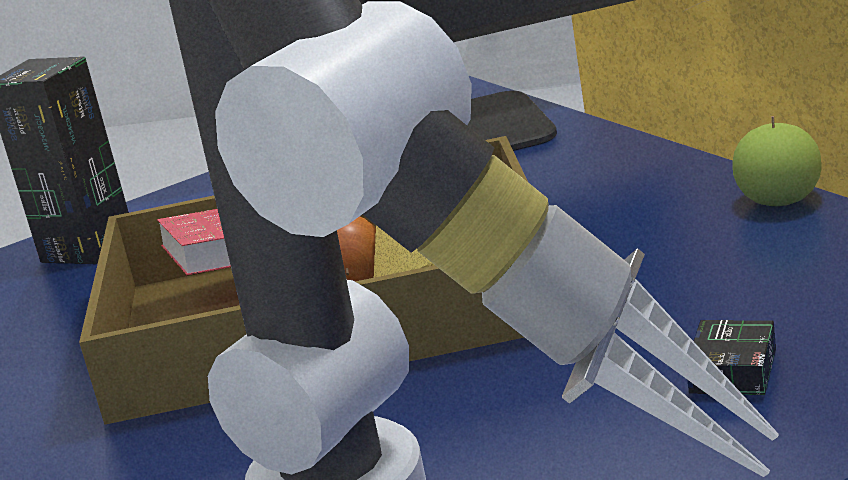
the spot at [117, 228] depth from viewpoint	1.38 m
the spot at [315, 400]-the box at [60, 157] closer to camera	the spot at [315, 400]
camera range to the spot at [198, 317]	1.16 m
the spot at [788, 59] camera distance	1.58 m
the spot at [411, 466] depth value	0.99 m
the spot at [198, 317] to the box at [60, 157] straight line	0.36 m
